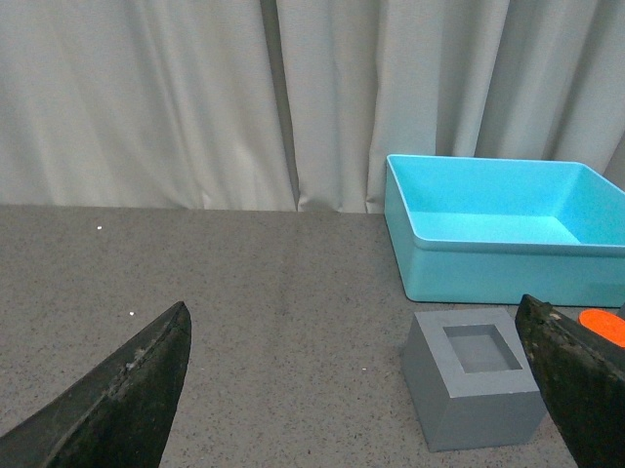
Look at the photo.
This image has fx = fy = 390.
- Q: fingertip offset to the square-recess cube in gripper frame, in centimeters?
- Right: 11.7 cm, down: 17.7 cm and forward: 13.1 cm.
